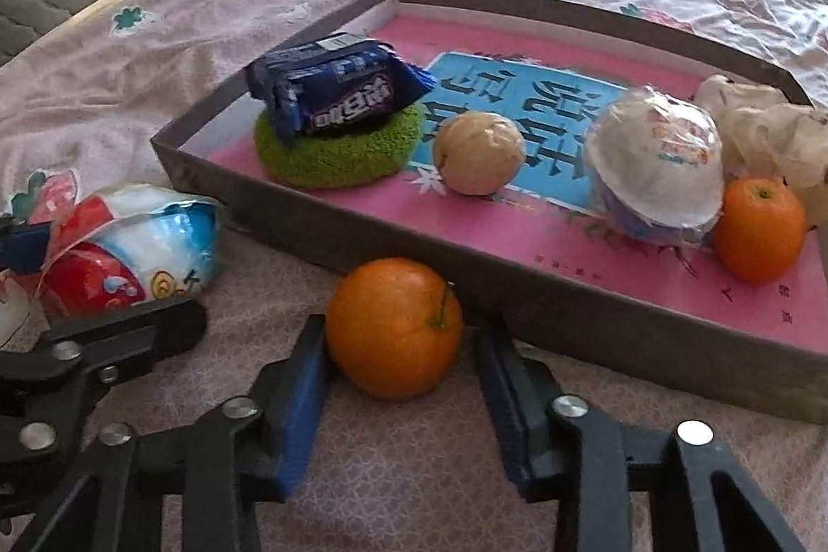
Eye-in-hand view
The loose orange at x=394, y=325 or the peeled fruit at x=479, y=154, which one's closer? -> The loose orange.
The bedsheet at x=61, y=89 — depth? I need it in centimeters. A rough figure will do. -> The camera is 28 centimeters from the bedsheet at x=61, y=89.
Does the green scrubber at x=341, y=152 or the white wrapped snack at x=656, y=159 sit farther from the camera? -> The green scrubber sits farther back.
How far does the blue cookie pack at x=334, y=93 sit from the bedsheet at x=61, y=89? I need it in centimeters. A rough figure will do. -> Looks like 31 centimeters.
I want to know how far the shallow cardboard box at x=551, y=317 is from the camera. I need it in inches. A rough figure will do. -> Depth: 4 inches.
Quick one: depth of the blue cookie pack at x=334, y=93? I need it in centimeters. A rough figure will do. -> Depth: 16 centimeters.
